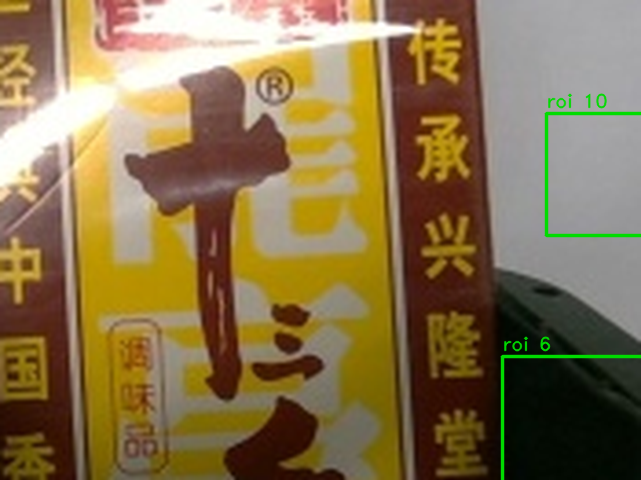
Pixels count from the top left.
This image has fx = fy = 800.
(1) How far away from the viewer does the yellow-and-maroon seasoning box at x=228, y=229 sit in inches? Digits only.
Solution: 3.2
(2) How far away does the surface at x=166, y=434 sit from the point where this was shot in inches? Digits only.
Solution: 3.0
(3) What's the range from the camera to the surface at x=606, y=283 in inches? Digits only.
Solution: 5.5
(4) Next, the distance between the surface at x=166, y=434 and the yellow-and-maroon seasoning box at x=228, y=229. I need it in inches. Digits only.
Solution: 0.8
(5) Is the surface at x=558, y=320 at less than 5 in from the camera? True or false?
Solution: True
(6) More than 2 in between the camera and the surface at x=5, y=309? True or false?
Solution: True
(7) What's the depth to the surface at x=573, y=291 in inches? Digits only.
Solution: 5.5
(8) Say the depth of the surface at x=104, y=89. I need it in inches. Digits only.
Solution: 3.1
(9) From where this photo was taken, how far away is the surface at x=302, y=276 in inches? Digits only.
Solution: 3.2
